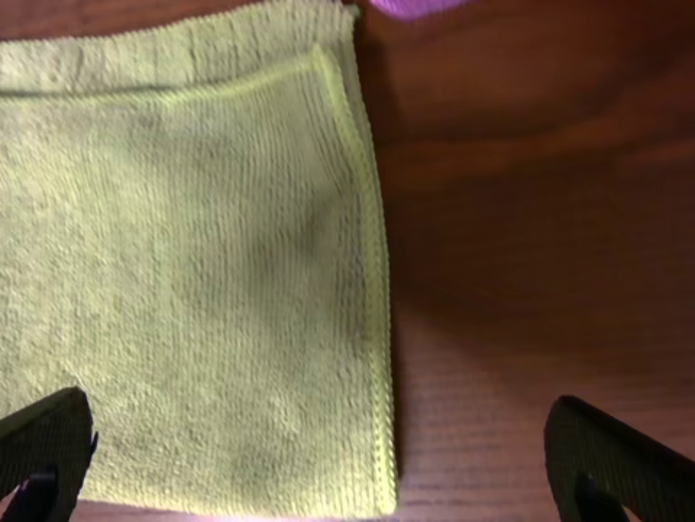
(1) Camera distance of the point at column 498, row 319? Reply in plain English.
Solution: Relative to the camera, the point at column 498, row 319 sits at a depth of 14.0 cm.
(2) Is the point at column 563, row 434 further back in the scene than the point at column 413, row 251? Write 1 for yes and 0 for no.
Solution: 0
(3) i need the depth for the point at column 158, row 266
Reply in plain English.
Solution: The camera sees the point at column 158, row 266 at a depth of 15.6 cm.
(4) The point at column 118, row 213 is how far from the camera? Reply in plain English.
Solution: The depth at the point at column 118, row 213 is 15.9 cm.
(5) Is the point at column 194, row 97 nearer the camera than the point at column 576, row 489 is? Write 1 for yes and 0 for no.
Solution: 0
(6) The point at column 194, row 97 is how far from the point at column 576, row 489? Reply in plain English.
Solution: A string stretched from the point at column 576, row 489 to the point at column 194, row 97 would measure 15.1 cm.
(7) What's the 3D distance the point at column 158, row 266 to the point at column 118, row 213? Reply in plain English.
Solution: The vector from the point at column 158, row 266 to the point at column 118, row 213 has a length of 2.4 cm.
